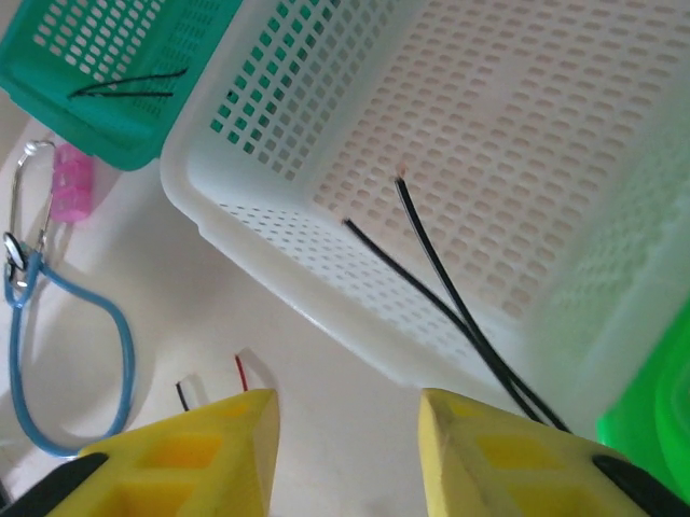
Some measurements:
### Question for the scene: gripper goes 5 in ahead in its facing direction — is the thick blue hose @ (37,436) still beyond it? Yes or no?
Yes

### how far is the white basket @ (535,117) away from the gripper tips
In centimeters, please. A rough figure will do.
approx 25 cm

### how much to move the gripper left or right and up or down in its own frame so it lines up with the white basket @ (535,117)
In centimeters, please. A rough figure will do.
Right by 12 cm / up by 3 cm

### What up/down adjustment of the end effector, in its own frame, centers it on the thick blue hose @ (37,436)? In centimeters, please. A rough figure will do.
Down by 26 cm

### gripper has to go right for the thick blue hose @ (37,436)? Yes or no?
No

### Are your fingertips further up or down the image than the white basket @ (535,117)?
Down

